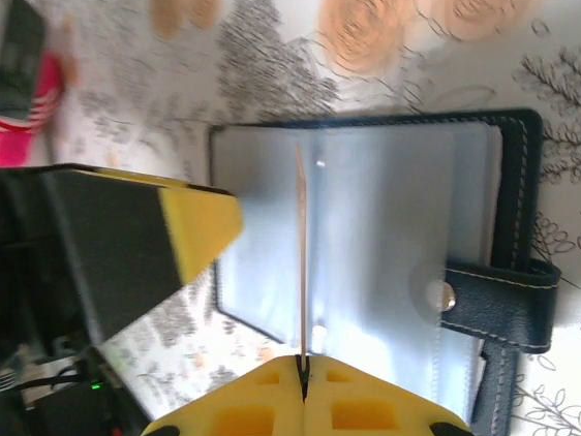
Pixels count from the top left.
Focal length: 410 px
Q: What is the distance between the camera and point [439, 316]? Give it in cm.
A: Around 12.2 cm.
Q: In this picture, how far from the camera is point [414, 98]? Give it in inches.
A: Around 5.2 in.
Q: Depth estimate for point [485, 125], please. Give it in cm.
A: Around 10.9 cm.
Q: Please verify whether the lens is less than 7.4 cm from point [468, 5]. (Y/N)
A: N.
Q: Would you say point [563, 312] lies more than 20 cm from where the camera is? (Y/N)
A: N.
